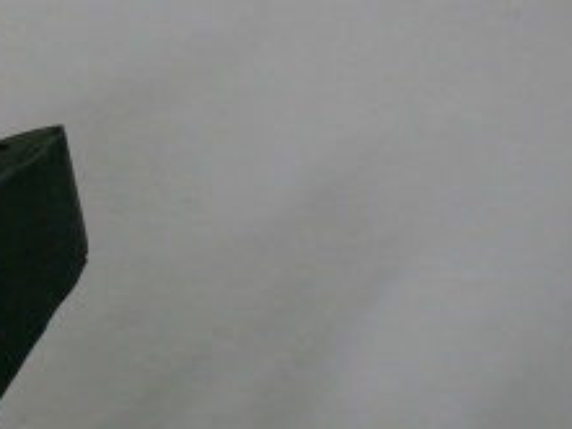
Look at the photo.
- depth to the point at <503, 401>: 16.9cm.
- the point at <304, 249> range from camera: 18.2cm.
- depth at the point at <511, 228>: 19.6cm.
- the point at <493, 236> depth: 19.4cm.
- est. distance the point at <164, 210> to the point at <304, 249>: 4.7cm.
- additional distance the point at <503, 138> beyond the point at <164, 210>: 3.1cm.
